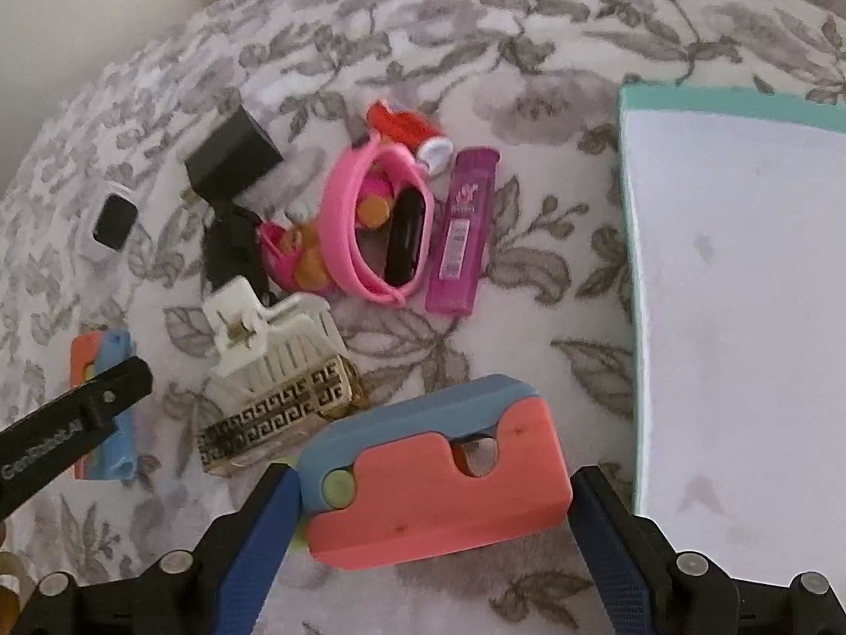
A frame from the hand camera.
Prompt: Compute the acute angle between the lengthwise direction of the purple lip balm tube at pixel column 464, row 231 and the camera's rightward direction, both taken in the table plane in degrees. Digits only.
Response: 78

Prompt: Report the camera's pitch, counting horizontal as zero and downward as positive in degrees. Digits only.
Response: 63

